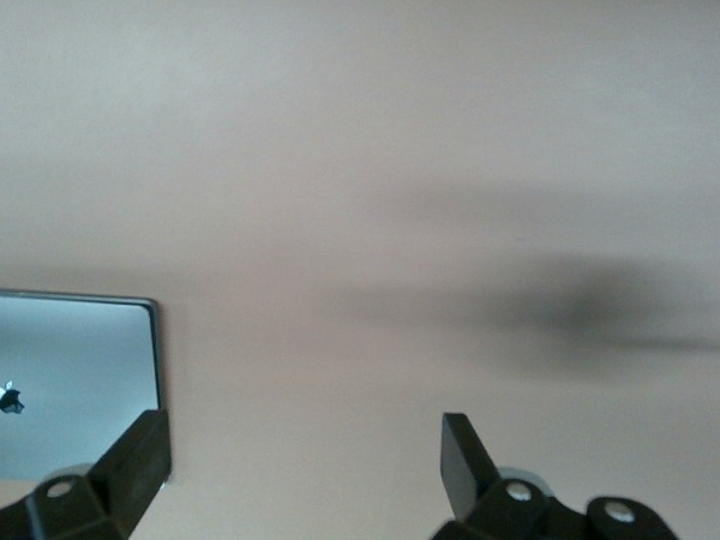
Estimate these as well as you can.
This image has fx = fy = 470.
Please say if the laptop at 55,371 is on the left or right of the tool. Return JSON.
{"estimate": "left"}
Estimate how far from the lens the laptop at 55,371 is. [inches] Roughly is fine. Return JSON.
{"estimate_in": 18}
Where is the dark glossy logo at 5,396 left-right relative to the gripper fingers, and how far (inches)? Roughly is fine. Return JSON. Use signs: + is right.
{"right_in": -13}
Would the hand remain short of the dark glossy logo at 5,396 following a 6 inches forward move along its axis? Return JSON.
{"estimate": true}
